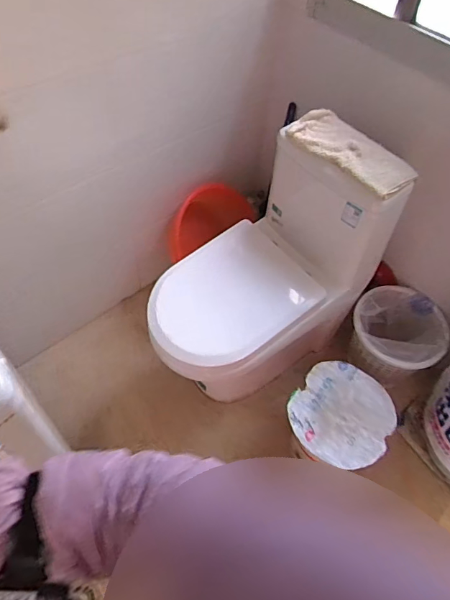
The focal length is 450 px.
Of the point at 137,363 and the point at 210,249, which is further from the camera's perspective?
the point at 137,363

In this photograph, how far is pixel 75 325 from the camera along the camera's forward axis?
1588 millimetres

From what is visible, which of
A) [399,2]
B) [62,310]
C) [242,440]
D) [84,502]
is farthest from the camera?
[62,310]

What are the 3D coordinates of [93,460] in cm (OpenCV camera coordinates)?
(-11.1, 13.5, 39.6)

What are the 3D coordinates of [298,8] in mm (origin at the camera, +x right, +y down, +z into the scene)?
(202, -797, 1171)

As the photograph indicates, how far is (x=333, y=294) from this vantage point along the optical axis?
1343 mm

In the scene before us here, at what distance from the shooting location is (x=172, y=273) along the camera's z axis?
1264mm

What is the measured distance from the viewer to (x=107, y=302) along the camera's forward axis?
64.08 inches

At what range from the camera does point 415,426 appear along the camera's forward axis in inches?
57.51

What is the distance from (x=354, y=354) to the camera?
1.515 meters

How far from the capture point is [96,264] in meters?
1.605

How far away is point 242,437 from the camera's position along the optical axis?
1431 millimetres

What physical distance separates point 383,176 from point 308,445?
2.322ft

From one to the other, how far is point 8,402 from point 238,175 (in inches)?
49.72

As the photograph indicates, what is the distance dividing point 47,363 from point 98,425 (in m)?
0.259

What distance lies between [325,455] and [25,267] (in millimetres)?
1092

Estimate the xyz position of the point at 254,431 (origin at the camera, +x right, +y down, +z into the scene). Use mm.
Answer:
(92, 405, 1436)

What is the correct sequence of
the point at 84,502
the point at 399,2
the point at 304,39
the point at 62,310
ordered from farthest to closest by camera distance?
1. the point at 62,310
2. the point at 304,39
3. the point at 399,2
4. the point at 84,502

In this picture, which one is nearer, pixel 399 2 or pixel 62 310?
pixel 399 2

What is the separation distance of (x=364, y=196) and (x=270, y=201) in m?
0.354

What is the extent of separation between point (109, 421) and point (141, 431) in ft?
0.351

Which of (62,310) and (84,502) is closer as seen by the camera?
(84,502)

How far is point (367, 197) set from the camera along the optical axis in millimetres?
1014
